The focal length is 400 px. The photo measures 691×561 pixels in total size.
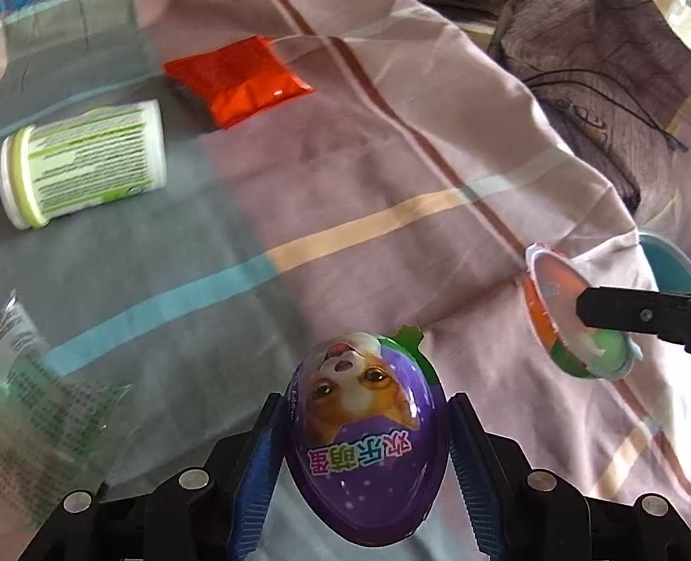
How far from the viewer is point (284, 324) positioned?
0.182 meters

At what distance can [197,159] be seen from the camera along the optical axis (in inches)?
8.90

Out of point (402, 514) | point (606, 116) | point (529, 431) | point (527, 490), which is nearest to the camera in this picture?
point (527, 490)

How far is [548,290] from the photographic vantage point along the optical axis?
0.155 m

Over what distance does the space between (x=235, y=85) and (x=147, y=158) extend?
85 mm

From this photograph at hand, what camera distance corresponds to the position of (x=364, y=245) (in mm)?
217

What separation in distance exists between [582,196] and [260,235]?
236mm

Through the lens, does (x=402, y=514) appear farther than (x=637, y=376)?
No

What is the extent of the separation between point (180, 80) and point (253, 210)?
5.00 inches

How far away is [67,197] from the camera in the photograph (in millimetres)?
163

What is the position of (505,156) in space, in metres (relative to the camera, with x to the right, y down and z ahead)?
(0.122, -0.097, 0.282)

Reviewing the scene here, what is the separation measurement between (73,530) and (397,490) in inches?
3.07

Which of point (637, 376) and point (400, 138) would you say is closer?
point (637, 376)

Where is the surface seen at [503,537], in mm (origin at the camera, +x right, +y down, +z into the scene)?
(29, 47, 59)

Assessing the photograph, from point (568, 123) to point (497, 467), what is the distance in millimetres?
533

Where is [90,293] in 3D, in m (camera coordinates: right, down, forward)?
(-0.123, 0.004, 0.166)

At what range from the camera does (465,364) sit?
0.185 meters

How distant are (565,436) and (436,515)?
84 mm

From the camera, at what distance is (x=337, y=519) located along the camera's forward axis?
0.094 meters

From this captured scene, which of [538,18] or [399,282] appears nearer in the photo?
[399,282]

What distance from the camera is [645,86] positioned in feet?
1.717

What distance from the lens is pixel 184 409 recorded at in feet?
0.490

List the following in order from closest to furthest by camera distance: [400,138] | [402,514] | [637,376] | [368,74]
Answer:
[402,514] < [637,376] < [400,138] < [368,74]
